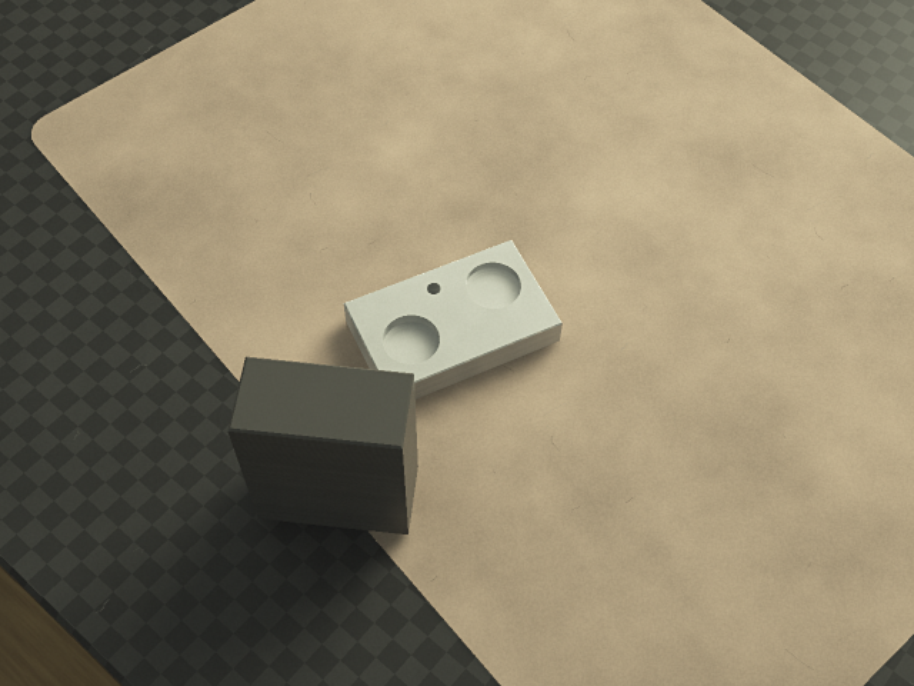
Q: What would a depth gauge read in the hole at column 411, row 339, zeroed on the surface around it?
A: 0.005 m
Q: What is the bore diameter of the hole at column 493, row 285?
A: 0.022 m
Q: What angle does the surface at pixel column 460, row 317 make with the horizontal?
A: 0 deg
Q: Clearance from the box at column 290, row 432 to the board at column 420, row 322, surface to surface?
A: 0.023 m
